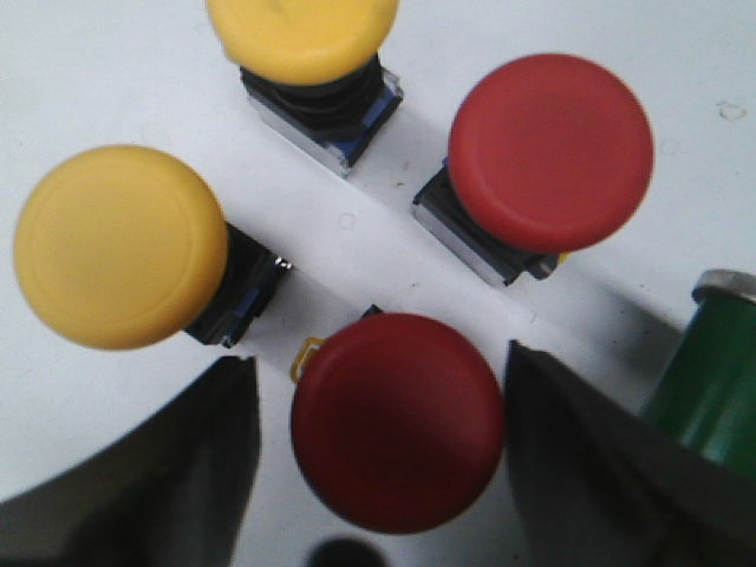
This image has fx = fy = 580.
Q: Quick check: width of the yellow button at pixel (122, 245) in cm? Tell me briefly.
A: Something like 3.8 cm.
Q: Verify: width of the red button at pixel (552, 144) > 2.7 cm?
A: yes
Q: Find the distance between the yellow button at pixel (122, 245) and the camera. I need it in cm. Answer in a sentence.
A: I'd say 10.6 cm.
